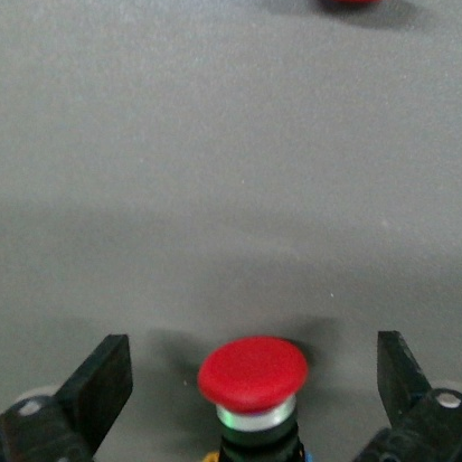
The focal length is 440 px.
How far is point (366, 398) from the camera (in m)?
0.18
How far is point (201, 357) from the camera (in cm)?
17.7
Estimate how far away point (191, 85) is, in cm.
16.2
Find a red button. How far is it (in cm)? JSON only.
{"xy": [251, 375], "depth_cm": 14.9}
